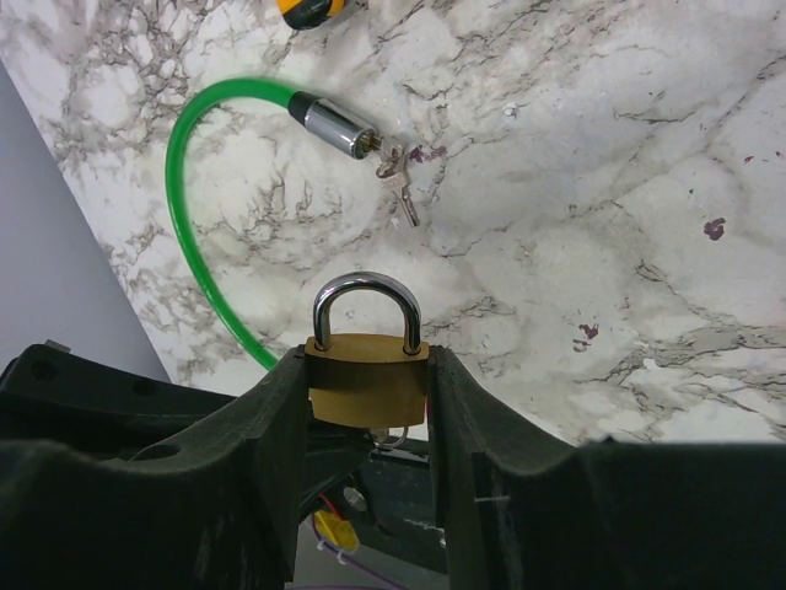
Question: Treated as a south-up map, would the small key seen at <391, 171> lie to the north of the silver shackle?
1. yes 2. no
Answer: 2.

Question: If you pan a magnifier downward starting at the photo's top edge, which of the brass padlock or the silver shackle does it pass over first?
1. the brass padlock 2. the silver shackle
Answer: 2.

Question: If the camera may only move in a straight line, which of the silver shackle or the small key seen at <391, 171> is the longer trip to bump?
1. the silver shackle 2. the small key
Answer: 2.

